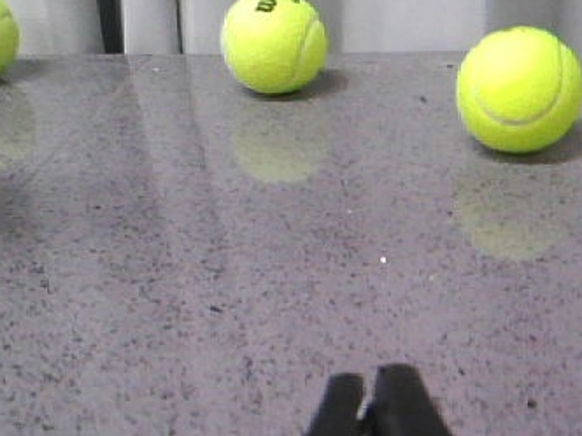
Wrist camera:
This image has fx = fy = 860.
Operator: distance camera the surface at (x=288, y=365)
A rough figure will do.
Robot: ~0.30 m.
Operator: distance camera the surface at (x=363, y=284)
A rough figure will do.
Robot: ~0.35 m.
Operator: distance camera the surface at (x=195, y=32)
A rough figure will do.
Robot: ~0.66 m.
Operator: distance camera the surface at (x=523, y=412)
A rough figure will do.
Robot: ~0.27 m.
